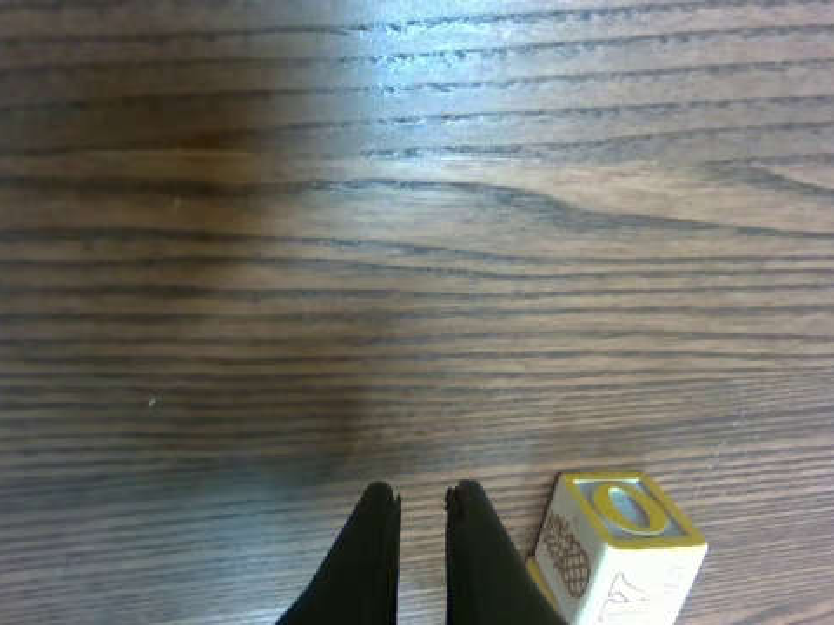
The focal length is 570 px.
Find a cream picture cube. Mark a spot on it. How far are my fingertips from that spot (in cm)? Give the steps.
Where the fingertips would meet: at (410, 514), depth ≈ 9.5 cm
Cream picture cube: at (619, 552), depth ≈ 13.8 cm
Ahead = object depth - fingertip depth = 13.8 - 9.5 = 4.3 cm
Right of the fingertips ≈ 5.1 cm
Down from the fingertips ≈ 2.5 cm
Straight-line distance = √(ahead² + right² + down²) = √(4.3² + 5.1² + 2.5²) = 7.1 cm
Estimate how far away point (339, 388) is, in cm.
13.5
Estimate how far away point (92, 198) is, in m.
0.11
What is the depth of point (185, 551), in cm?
14.4
